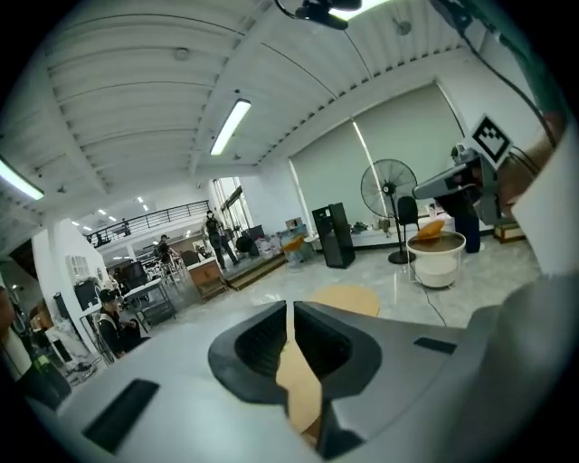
### How far does the spot at pixel column 314, row 252 lie from the point of view of this shot? I need it in feet. Use a full sentence.
In this image, the depth of the spot at pixel column 314, row 252 is roughly 11.1 feet.

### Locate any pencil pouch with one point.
This photo doesn't show any pencil pouch.

### What is the distance between the camera and the desk at column 348, row 297? I need it in feet. Use a full sentence.
In camera coordinates, the desk at column 348, row 297 has a depth of 2.6 feet.

### Length of the straight line joining the spot at pixel column 391, row 191 and the spot at pixel column 327, row 149? I need it in feet. Use a full sentence.
The estimated distance from the spot at pixel column 327, row 149 to the spot at pixel column 391, row 191 is 5.7 feet.

